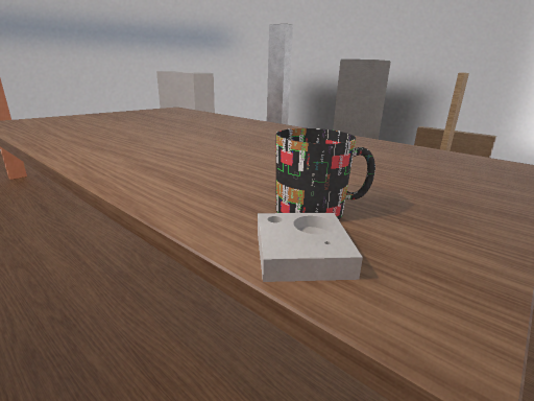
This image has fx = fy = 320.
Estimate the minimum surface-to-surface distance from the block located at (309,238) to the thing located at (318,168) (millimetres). 15 mm.
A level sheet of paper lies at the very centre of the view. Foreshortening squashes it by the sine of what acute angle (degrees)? 22°.
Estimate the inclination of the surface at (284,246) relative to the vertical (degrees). 90°.
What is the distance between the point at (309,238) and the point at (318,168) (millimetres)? 91 mm.
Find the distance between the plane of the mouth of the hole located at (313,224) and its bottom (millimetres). 14 mm.
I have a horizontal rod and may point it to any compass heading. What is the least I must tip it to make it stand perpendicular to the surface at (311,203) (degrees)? 2°.
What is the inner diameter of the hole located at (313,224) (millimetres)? 43 mm.
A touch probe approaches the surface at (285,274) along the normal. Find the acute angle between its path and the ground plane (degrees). 0°.
